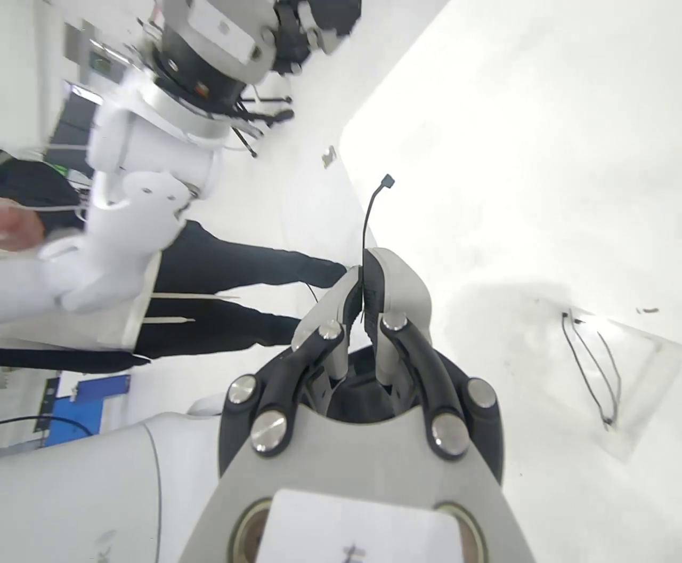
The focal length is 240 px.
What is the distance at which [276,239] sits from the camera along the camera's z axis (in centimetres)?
196.0

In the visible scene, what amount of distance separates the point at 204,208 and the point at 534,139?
3.652 m

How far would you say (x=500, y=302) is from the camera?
0.265 m

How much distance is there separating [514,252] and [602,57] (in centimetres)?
20.8

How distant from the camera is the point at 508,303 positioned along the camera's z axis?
0.259 meters

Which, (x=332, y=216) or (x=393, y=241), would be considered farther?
(x=332, y=216)

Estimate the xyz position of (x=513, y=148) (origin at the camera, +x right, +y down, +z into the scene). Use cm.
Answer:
(17.8, -13.4, 27.6)

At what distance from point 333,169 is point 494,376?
1576mm

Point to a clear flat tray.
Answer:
(635, 384)

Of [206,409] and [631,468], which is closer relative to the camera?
[631,468]

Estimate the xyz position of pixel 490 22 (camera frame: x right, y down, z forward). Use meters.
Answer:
(0.171, -0.319, 0.315)

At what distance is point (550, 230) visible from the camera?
24.4 centimetres

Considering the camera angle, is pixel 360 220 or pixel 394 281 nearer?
pixel 394 281

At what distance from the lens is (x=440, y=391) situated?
6.3 cm

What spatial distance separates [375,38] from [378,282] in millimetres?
2002

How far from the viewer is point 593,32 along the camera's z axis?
24.2 cm

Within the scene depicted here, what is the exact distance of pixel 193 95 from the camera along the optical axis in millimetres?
206

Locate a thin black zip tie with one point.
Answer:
(368, 212)

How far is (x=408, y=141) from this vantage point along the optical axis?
376mm
